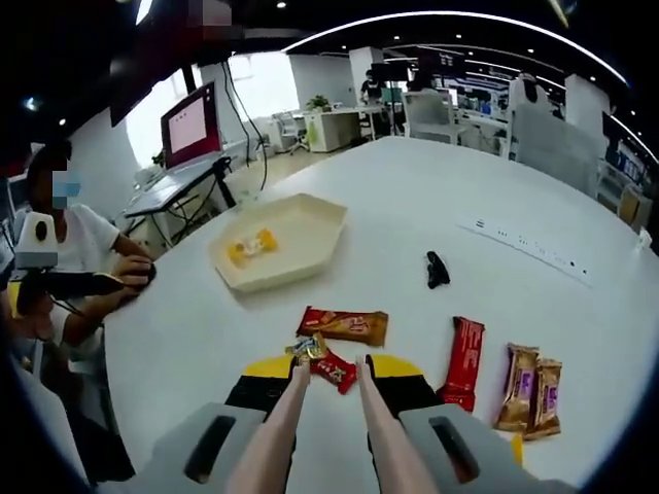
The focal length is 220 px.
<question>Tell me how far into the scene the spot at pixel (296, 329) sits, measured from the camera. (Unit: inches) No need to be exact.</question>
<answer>Approximately 8 in.</answer>
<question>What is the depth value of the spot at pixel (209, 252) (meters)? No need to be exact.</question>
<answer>Approximately 0.29 m.</answer>
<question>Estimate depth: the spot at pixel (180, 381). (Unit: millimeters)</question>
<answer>Approximately 166 mm.</answer>
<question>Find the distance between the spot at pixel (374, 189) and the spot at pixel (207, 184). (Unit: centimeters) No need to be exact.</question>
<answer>Approximately 245 cm.</answer>
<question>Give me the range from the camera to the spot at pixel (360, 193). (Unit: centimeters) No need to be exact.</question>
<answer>Approximately 42 cm.</answer>
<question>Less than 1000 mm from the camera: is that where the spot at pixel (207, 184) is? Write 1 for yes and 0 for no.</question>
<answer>0</answer>
